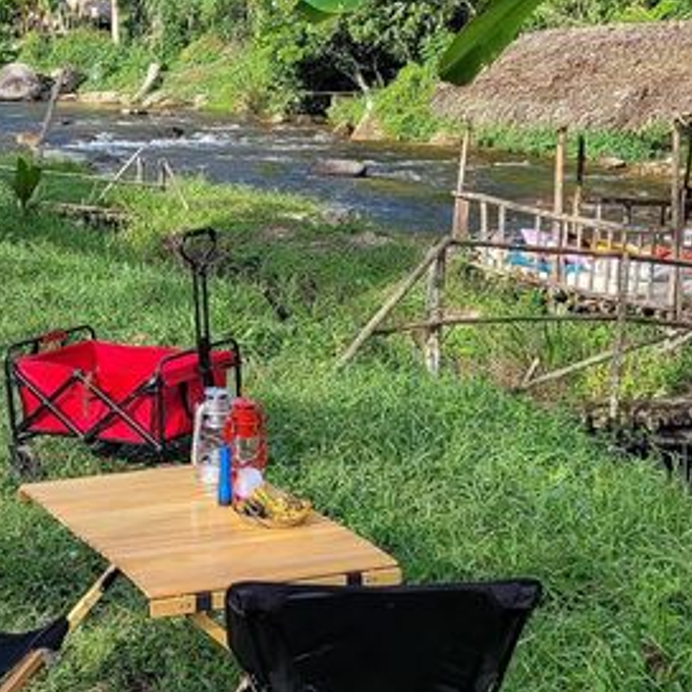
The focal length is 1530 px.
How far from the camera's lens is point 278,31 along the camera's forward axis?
27.1 metres

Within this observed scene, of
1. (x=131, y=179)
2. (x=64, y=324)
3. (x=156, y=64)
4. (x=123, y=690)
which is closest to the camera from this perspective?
(x=123, y=690)

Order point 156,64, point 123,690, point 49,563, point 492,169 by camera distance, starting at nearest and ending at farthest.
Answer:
point 123,690
point 49,563
point 492,169
point 156,64

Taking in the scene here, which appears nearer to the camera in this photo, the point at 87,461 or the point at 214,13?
the point at 87,461

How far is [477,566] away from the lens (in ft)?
16.9

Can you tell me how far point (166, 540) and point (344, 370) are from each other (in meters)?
3.98

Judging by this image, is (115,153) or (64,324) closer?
(64,324)

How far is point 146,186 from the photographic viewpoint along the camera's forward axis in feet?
54.8

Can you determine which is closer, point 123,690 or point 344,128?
point 123,690

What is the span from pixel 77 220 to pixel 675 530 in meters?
9.43

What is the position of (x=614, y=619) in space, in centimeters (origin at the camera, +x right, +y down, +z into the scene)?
(78, 80, 475)

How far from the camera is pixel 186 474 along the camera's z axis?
467 centimetres

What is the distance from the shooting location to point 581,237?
13.0 m

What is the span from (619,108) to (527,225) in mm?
5407

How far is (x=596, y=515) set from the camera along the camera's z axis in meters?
5.83

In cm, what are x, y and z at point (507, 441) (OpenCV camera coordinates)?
(70, 41, 691)

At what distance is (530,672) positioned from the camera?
4373mm

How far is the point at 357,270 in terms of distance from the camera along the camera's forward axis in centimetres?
1255

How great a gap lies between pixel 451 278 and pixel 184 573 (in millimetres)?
9064

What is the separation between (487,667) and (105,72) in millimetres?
30440

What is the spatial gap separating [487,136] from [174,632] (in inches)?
807

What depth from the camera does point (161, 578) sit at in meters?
3.77

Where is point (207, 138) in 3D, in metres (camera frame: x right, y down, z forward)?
(-2.32, -3.47, 25.48)
